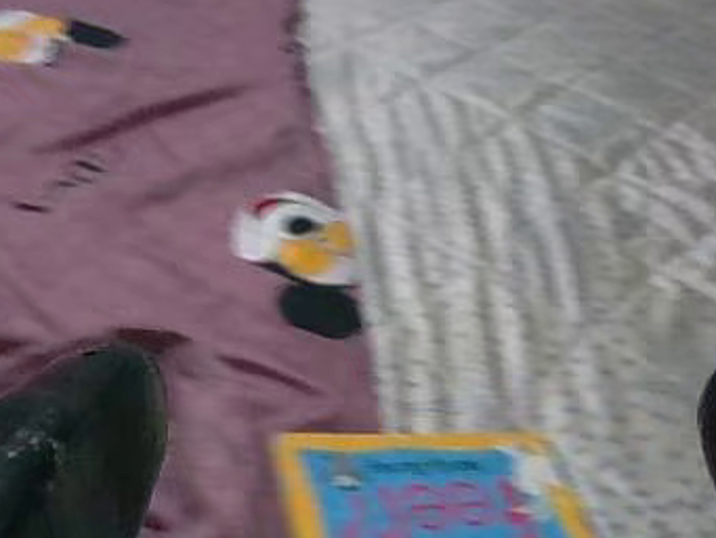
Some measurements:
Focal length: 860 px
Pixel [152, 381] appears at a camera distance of 10.1 centimeters.
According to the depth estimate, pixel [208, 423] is 37.0 centimeters from the camera.
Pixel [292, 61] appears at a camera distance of 72.9 centimeters.
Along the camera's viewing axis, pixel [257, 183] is 58.8 centimeters out.
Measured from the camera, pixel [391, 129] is 70.7 centimeters away.
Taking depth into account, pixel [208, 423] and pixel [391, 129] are 39.3 centimeters apart.
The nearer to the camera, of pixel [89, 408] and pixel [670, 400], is pixel [89, 408].
